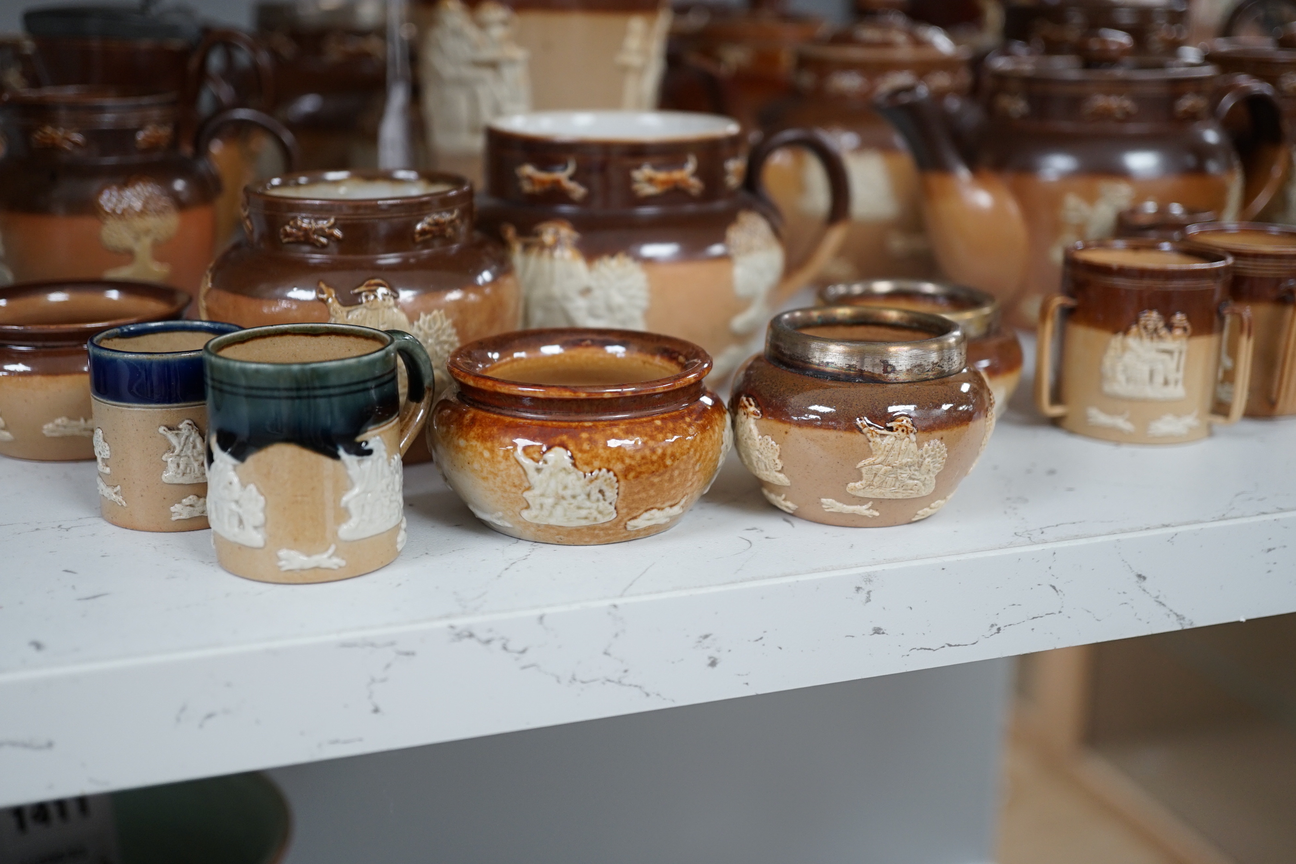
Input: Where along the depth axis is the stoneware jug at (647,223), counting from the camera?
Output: 709 millimetres
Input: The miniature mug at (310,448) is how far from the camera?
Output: 570 millimetres
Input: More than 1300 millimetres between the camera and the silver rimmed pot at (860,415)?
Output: No
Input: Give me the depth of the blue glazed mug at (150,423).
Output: 607 millimetres
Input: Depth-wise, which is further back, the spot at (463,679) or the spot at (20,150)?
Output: The spot at (20,150)
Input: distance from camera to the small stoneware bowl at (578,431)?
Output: 593 millimetres
